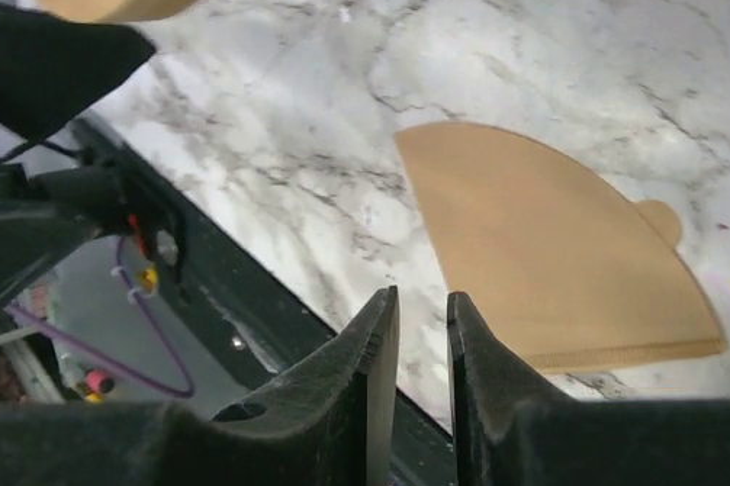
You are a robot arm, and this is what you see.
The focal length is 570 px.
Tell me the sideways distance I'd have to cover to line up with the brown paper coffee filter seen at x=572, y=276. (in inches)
right by 2.1 inches

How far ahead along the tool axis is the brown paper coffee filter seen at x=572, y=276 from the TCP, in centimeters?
~4.5 centimeters

